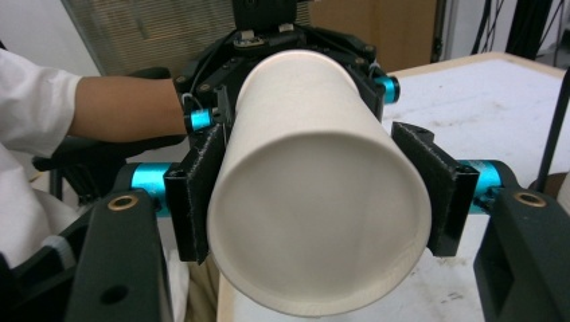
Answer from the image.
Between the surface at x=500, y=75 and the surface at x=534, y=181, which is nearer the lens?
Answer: The surface at x=534, y=181 is closer.
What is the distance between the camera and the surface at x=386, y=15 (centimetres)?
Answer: About 166.3cm from the camera.
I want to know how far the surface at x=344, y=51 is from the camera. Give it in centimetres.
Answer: Roughly 18.2cm from the viewpoint.
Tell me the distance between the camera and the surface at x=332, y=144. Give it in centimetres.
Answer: I'd say 6.7cm.
